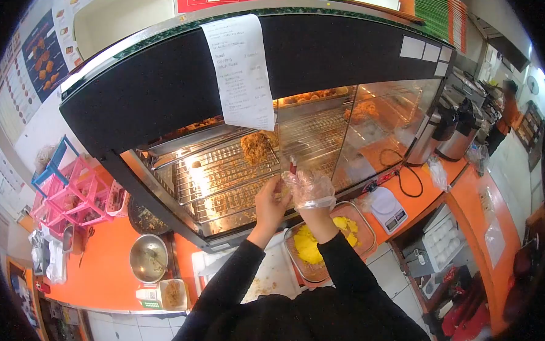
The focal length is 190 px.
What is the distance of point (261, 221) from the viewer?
40.7cm

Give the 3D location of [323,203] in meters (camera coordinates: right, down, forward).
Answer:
(0.100, 0.064, 0.353)

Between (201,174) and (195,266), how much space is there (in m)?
0.34

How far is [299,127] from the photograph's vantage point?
2.637 feet

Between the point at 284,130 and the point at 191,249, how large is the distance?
640 mm

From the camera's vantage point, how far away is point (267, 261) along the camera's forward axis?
58.7cm

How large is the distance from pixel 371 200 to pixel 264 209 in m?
0.47

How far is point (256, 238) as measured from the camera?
39.8 cm

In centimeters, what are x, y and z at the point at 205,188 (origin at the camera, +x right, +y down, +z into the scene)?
(-23.7, 6.5, 63.3)

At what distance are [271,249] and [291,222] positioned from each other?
0.12 meters

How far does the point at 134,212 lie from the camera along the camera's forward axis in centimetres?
66.9

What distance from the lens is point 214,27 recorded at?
13.2 centimetres

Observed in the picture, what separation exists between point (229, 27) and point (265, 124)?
11.6 cm

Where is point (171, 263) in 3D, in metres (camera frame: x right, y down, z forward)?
(-0.384, 0.361, 0.583)

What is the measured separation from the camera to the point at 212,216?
1.875ft

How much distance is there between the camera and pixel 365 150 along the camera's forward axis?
805 millimetres

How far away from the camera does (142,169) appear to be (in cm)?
29.7
